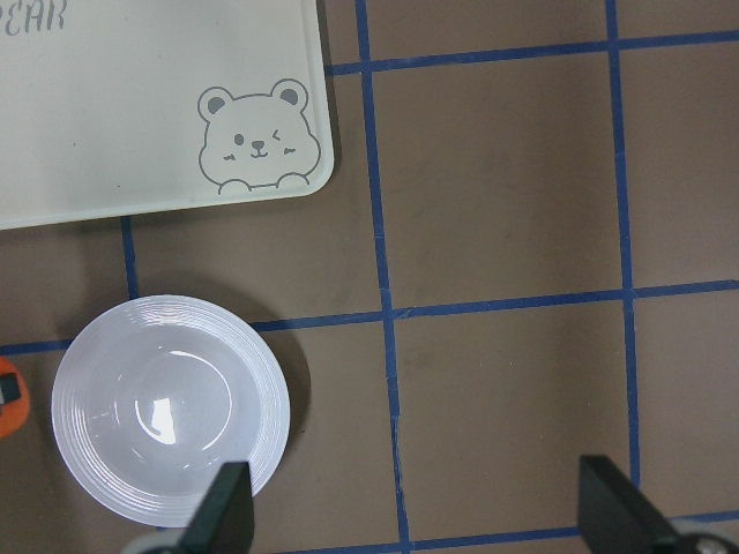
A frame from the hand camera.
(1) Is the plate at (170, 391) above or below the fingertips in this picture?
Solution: above
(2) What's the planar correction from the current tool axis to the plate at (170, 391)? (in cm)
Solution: 21.1 to the left, 9.6 down
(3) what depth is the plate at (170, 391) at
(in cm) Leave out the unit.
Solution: 52.9
